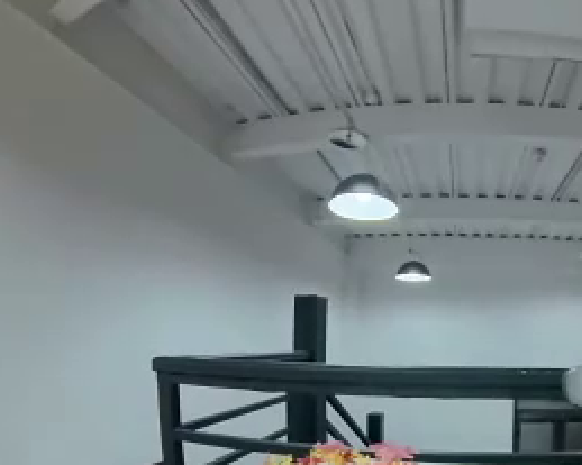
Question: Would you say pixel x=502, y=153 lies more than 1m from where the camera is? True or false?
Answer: True

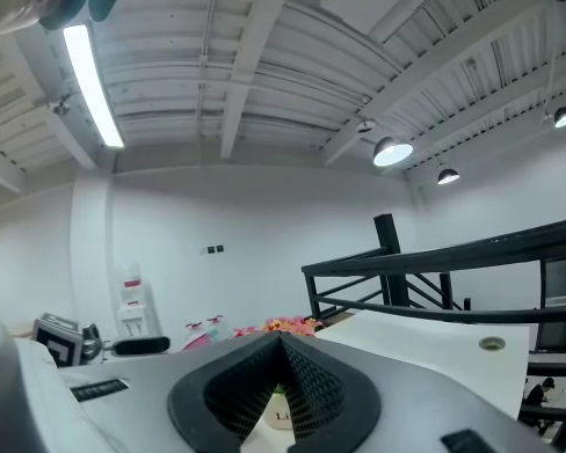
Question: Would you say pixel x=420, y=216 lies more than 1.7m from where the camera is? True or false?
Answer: True

